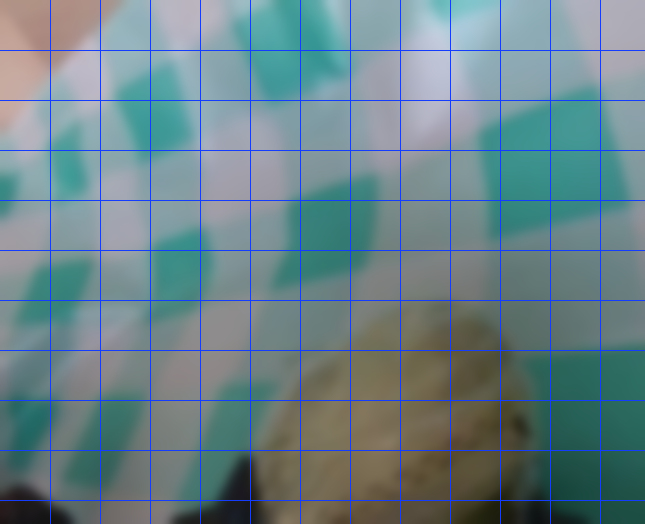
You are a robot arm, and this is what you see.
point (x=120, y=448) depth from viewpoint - 24.0 centimeters
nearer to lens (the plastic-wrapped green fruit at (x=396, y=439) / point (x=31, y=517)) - The plastic-wrapped green fruit at (x=396, y=439)
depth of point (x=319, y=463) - 8.9 centimeters
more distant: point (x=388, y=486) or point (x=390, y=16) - Point (x=390, y=16)
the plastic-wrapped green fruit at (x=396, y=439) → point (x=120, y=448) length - 20.5 centimeters
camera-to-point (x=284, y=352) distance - 22.0 centimeters
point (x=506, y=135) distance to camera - 20.6 centimeters
